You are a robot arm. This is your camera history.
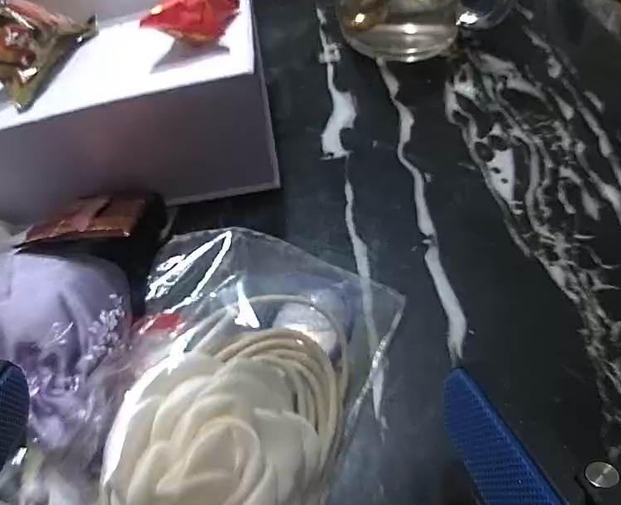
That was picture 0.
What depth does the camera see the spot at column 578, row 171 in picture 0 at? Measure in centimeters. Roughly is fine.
21 centimetres
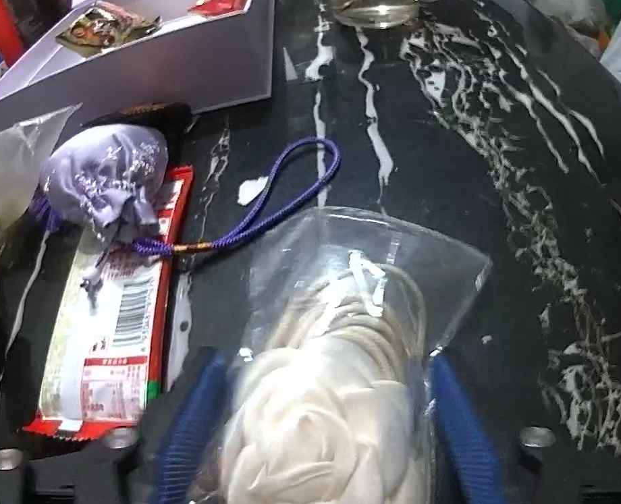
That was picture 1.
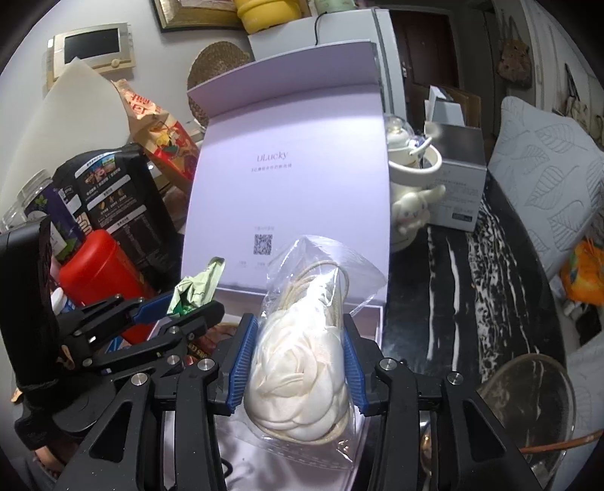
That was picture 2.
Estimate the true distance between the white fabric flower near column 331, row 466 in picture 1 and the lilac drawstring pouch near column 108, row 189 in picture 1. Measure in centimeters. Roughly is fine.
13 centimetres
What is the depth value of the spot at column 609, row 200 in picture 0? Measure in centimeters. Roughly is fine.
20 centimetres
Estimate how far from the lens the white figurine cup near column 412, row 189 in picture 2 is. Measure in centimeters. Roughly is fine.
20 centimetres
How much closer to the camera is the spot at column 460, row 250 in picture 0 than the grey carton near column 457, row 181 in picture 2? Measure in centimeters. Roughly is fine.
4 centimetres
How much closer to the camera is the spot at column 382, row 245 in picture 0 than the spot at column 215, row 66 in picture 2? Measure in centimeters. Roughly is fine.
17 centimetres
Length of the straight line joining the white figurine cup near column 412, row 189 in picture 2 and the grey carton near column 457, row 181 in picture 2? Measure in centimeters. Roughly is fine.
10 centimetres
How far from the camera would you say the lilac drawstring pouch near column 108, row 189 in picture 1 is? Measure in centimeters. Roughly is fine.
16 centimetres
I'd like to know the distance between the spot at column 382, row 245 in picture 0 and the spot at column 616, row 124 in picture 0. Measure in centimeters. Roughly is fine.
15 centimetres
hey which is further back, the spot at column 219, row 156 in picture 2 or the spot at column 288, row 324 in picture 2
the spot at column 219, row 156 in picture 2
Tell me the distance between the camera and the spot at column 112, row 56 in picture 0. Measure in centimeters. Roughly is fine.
31 centimetres
